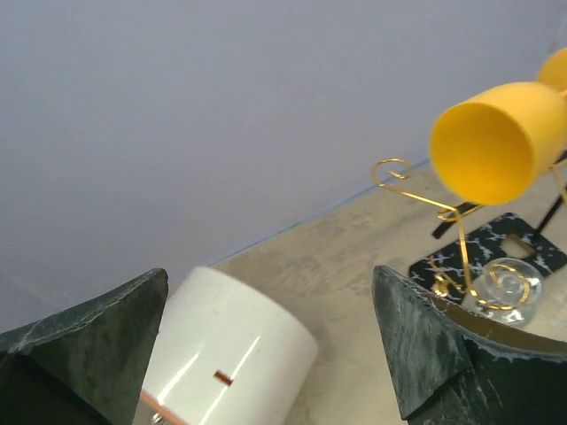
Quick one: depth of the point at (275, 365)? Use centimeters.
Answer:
Approximately 42.4 cm.
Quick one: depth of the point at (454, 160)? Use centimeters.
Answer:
Approximately 28.1 cm.
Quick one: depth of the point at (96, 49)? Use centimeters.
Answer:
Approximately 43.1 cm.
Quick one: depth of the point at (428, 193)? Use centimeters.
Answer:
Approximately 79.3 cm.
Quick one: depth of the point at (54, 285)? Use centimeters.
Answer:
Approximately 65.0 cm.
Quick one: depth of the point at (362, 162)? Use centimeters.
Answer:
Approximately 77.7 cm.
